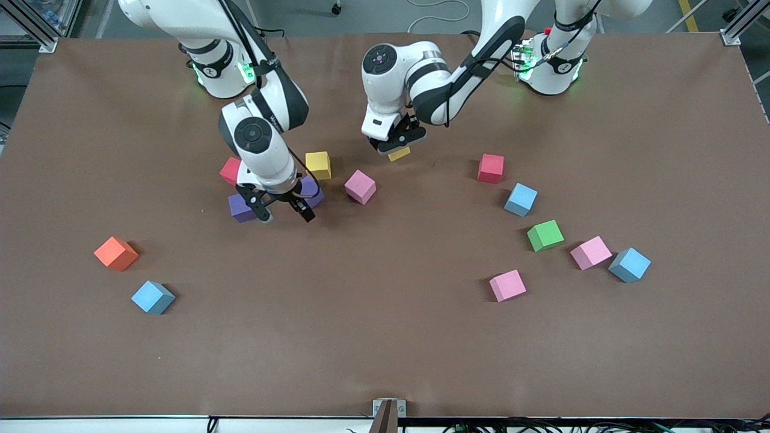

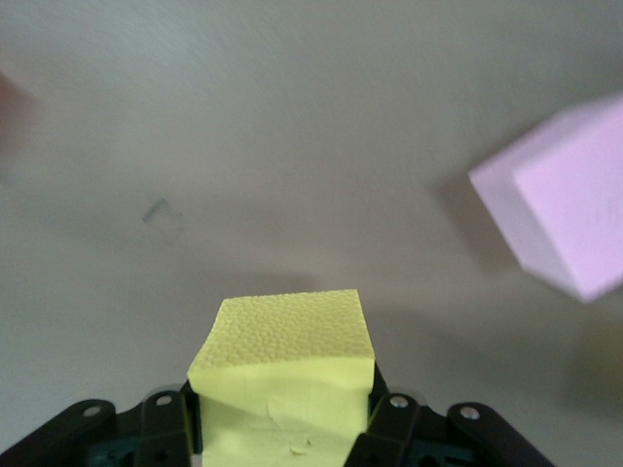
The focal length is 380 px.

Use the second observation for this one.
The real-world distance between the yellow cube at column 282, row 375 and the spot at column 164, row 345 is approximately 0.160 m.
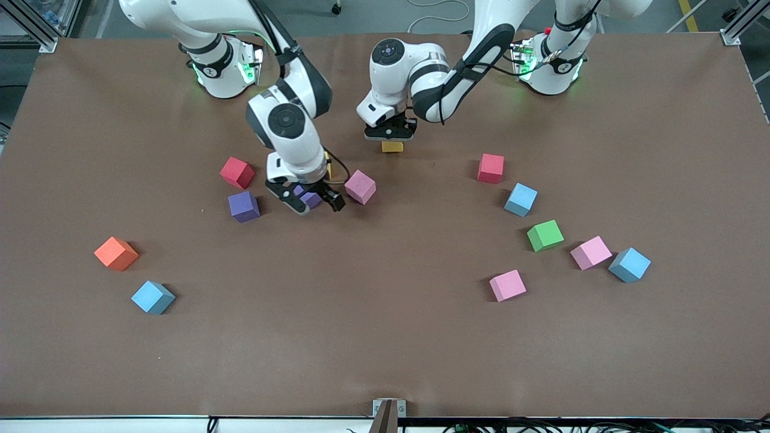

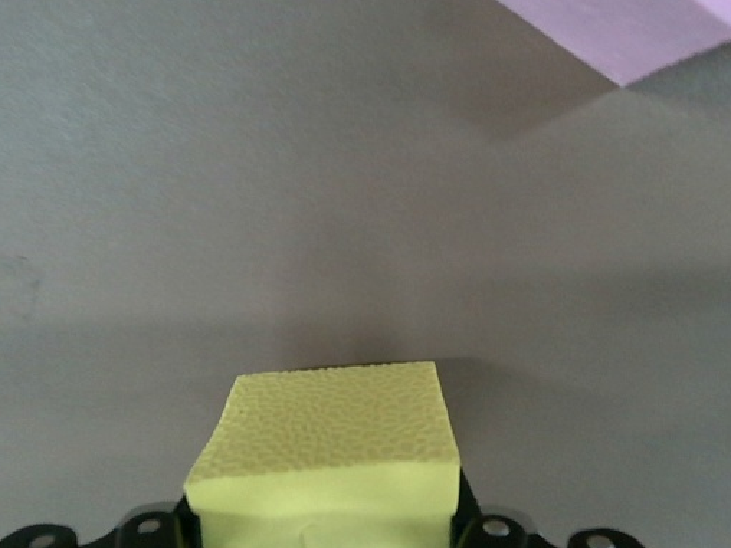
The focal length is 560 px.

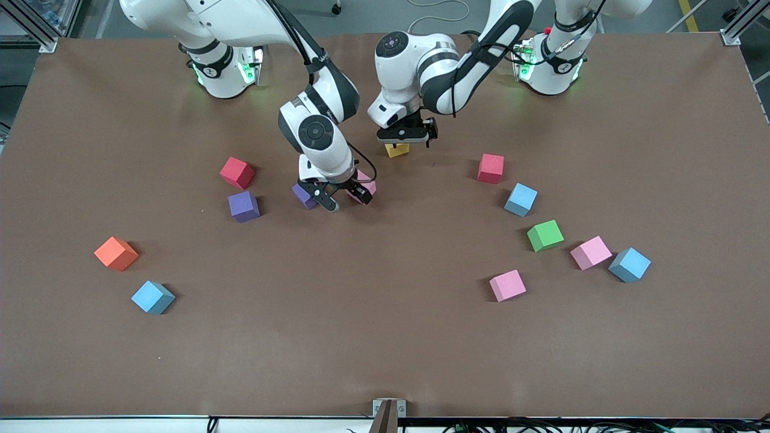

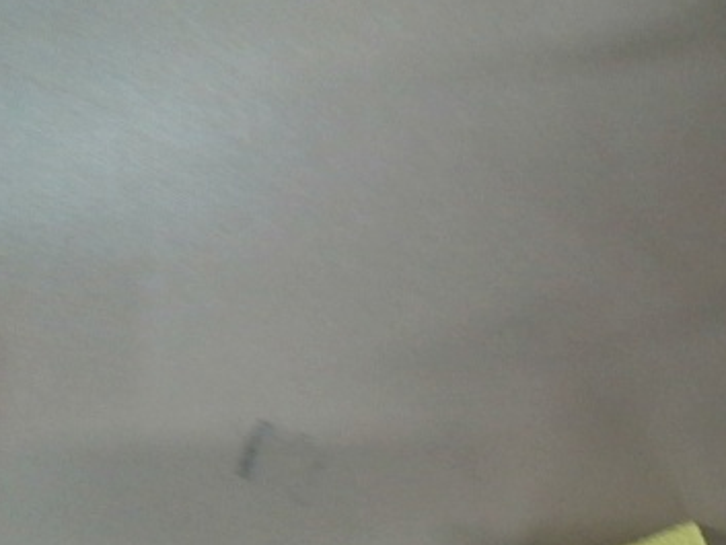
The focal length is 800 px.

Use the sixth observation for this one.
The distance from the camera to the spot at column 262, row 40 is 0.243 m.
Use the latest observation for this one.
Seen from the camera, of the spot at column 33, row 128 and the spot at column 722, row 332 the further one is the spot at column 33, row 128.
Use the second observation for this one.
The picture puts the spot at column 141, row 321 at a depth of 0.245 m.
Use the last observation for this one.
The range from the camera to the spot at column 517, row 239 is 0.223 m.
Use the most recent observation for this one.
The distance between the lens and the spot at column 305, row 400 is 0.241 m.
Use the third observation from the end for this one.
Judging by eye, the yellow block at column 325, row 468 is 0.113 m from the camera.
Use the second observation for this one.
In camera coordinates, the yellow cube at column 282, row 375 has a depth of 0.115 m.
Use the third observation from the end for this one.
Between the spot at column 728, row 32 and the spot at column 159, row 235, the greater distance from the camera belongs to the spot at column 159, row 235.
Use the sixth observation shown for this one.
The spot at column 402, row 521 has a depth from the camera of 0.232 m.
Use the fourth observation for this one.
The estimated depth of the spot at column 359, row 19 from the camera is 0.174 m.
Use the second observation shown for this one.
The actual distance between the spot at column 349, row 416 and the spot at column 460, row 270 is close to 0.129 m.
